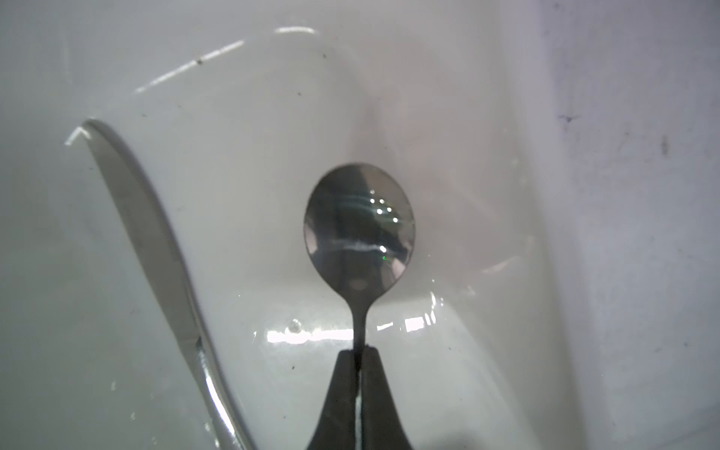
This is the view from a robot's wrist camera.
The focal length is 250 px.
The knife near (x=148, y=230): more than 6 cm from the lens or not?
Yep

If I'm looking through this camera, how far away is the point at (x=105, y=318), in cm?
Maybe 11.7 cm.

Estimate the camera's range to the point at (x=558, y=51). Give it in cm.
Its depth is about 9.2 cm.

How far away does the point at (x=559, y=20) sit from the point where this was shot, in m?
It's about 0.090 m away.

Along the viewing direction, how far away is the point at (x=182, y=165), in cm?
10.0 cm or so.

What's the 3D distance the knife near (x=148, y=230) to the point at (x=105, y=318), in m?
About 0.050 m apart.

